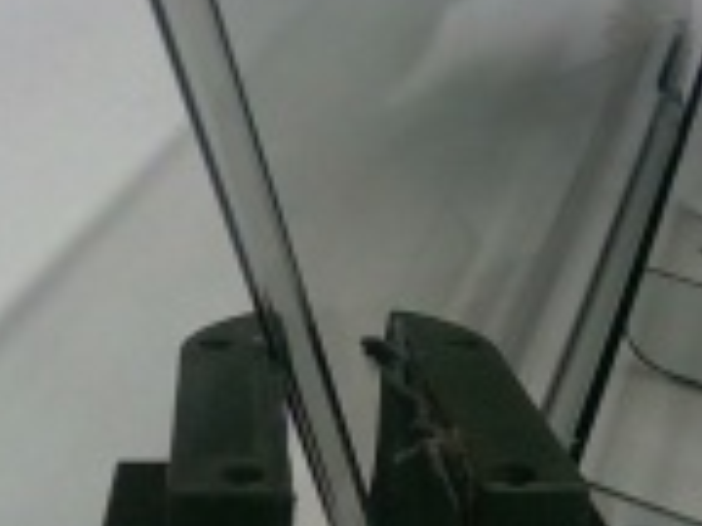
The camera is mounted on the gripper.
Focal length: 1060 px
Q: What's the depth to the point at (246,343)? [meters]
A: About 0.109 meters
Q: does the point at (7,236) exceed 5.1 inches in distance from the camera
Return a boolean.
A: True
